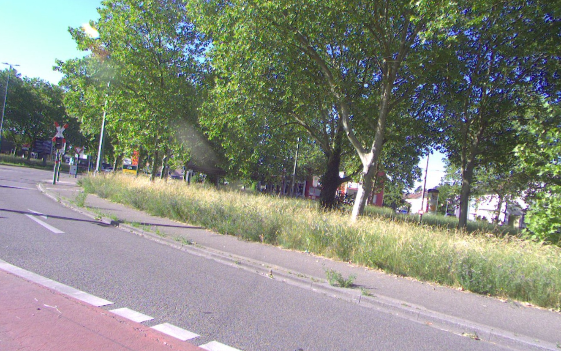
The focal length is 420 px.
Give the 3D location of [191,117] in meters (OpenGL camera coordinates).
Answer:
(-5.29, 3.32, -25.20)

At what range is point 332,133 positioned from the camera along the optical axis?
33.9m

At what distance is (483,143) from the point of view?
3327cm

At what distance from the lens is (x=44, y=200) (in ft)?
59.3

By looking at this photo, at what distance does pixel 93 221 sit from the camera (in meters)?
13.3

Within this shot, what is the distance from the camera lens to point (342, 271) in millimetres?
8715

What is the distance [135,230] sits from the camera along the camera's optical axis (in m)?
11.9

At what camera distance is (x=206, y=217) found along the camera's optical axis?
13.1 meters

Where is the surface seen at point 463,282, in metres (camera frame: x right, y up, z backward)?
(3.53, -1.98, -7.90)

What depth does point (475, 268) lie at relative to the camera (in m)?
8.34

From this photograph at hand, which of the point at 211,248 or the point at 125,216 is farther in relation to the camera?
the point at 125,216

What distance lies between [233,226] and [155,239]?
7.89 ft

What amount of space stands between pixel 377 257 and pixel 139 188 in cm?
1289

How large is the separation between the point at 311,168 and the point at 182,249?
5305cm

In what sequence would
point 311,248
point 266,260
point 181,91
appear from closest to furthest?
1. point 266,260
2. point 311,248
3. point 181,91

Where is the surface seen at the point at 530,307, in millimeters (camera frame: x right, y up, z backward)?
(4410, -2234, -7191)

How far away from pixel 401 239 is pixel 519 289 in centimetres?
319

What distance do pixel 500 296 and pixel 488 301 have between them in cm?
58

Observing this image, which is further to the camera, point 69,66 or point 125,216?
point 69,66

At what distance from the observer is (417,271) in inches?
341

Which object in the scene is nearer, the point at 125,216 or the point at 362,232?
the point at 362,232

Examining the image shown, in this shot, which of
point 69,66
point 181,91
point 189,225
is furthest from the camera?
point 181,91

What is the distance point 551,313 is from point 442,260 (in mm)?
2219
